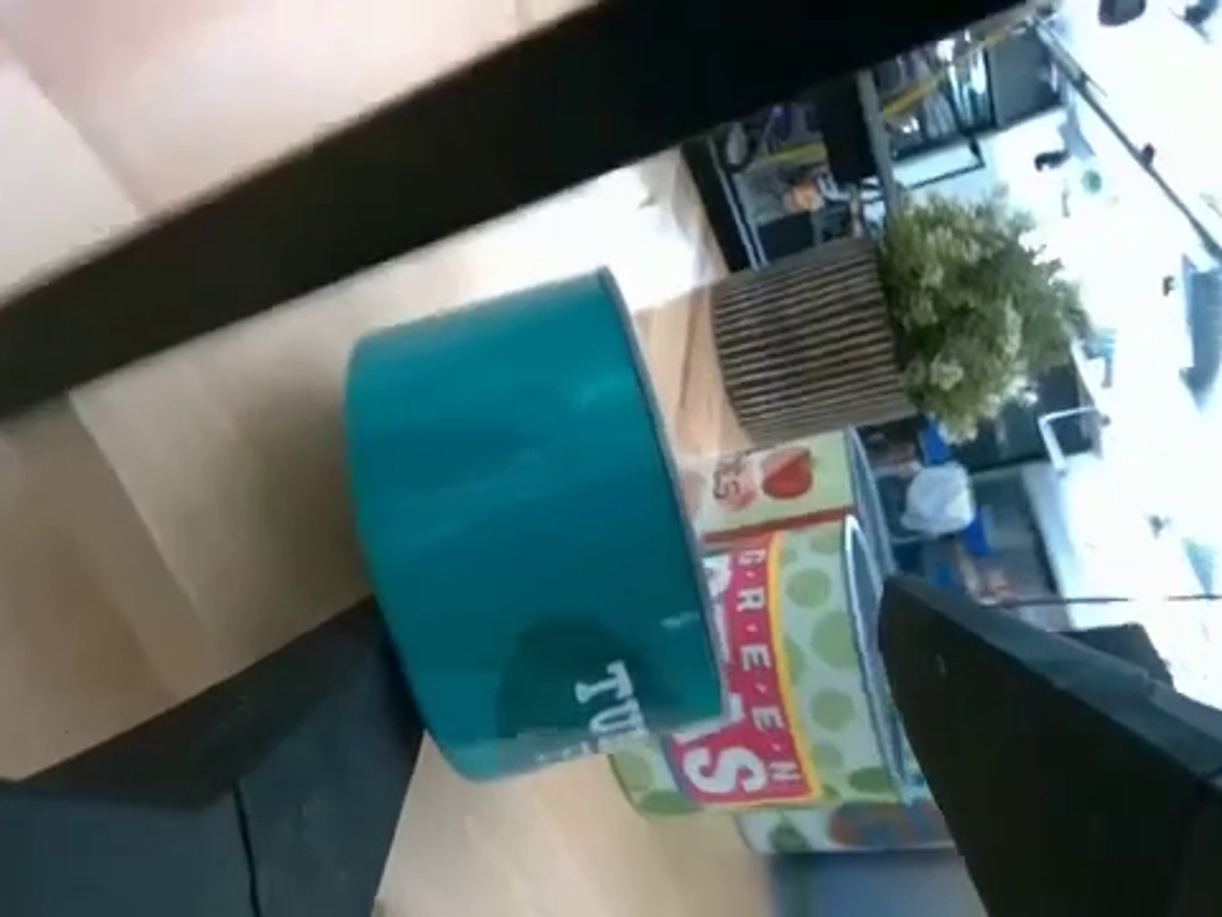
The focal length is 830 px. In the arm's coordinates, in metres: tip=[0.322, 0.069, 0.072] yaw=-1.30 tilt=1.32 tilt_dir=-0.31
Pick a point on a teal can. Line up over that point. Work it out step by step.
Teal can: pixel (523, 510)
Spot straight below the gripper: (208, 689)
Error right in the image ≈ -0.025 m (measured in the arm's xy plane; from this camera angle, the point appears right of the landing spot)
Error up in the image ≈ 0.004 m
Image right, in the arm's axes = (cos(yaw), sin(yaw)) = (cos(-1.30), sin(-1.30)) = (0.267, -0.964)
Image up, in the arm's axes = (-sin(yaw), cos(yaw)) = (0.964, 0.267)
Move = error right * image right + error up * image up = -0.025 * (0.267, -0.964) + 0.004 * (0.964, 0.267) = (-0.003, 0.025) m
Goal = tip + move = (0.322, 0.069) + (-0.003, 0.025) = (0.319, 0.094) m
Distance to move = sqrt((-0.003)^2 + 0.025^2) = 0.025 m
Lined up to begin with (within 0.02 m)? 0.025 >= 0.02, so no
